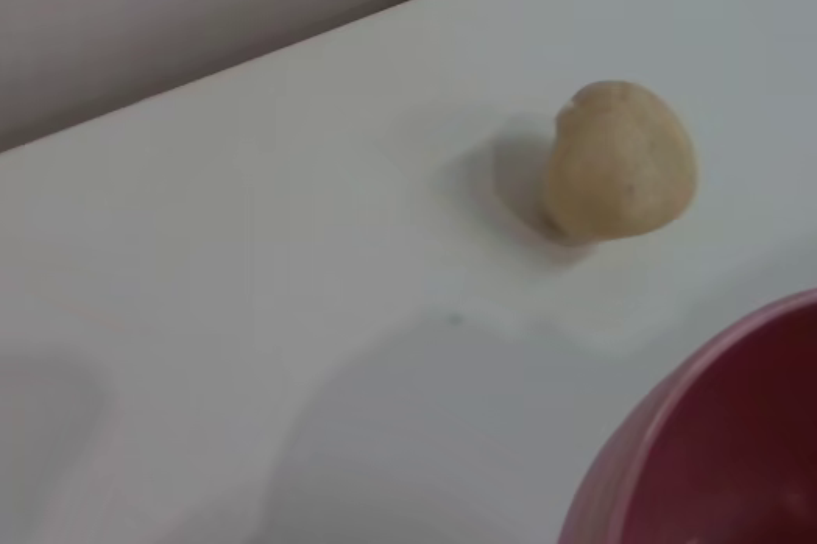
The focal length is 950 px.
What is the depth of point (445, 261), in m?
0.359
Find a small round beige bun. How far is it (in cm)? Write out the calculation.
Location: (621, 170)
Edge pixels: (620, 81), (620, 237)
Size in pixels = 237 − 81 = 156 px
True size ≈ 5.9 cm
Depth = focal length × true size / size in pixels = 950 × 5.9 / 156 = 35.9 cm
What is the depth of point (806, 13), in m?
0.519
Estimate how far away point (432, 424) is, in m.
0.317
